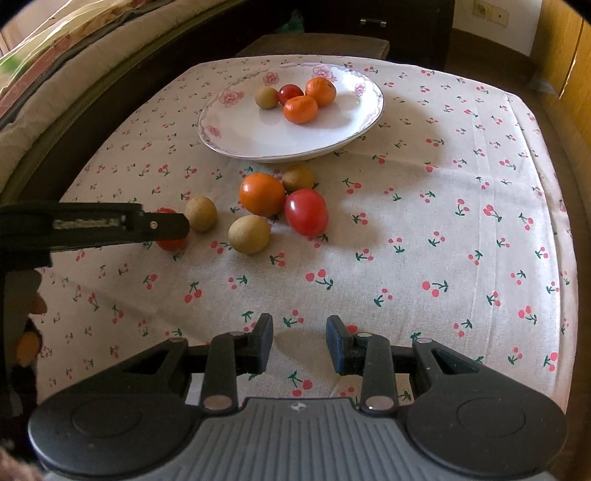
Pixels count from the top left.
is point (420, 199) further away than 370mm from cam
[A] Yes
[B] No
B
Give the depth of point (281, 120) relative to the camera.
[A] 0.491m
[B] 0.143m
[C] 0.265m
C
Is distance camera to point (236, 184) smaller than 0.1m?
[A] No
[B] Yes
A
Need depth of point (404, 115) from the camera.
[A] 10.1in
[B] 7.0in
A
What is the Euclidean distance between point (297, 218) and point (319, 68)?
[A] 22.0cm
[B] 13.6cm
A
